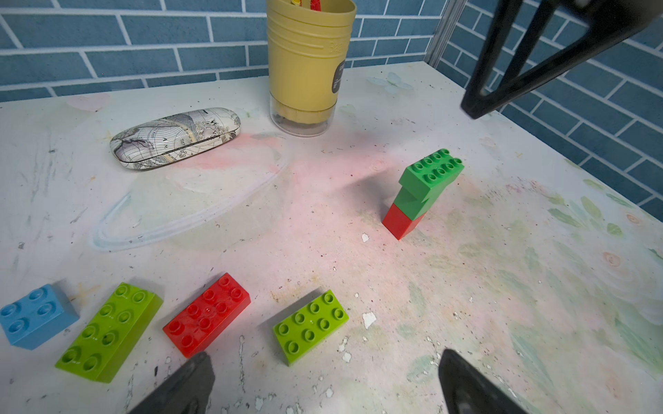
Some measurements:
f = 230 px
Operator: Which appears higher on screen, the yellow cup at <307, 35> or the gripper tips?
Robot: The yellow cup at <307, 35>.
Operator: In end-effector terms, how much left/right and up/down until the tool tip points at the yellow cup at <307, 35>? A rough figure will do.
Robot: Left 2 cm, then up 15 cm.
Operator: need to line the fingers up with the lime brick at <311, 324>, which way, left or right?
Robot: Left.
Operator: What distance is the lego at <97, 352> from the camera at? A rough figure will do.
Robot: ~17 cm.
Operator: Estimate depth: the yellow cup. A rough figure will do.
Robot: ~28 cm.
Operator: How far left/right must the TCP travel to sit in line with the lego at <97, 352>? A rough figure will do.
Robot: Left 17 cm.
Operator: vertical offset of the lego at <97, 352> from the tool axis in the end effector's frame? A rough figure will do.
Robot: Down 7 cm.
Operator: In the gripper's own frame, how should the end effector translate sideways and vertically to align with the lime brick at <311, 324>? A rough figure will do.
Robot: Left 1 cm, then down 8 cm.
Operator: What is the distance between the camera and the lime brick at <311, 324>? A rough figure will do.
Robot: ~21 cm.
